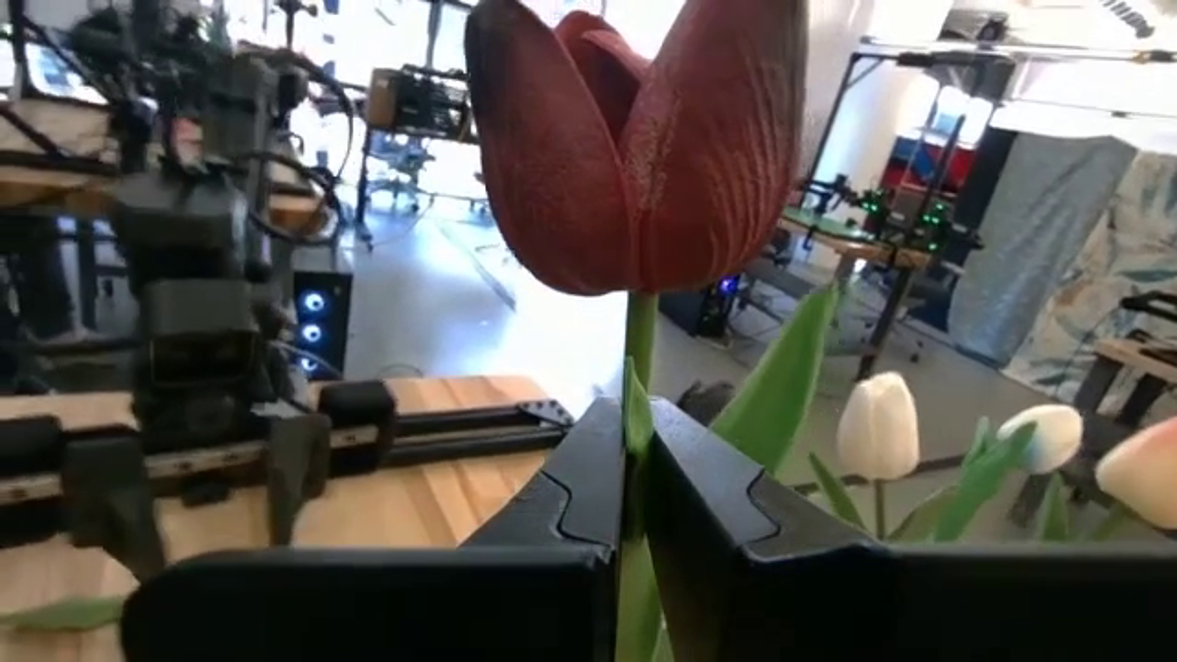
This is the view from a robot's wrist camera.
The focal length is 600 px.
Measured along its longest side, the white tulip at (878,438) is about 4.5 centimetres.
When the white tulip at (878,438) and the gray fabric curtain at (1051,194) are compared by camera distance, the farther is the gray fabric curtain.
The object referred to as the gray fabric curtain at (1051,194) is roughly 163.9 centimetres long.
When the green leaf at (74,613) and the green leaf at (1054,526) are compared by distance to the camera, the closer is the green leaf at (1054,526).
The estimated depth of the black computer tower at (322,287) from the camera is 204.8 centimetres.
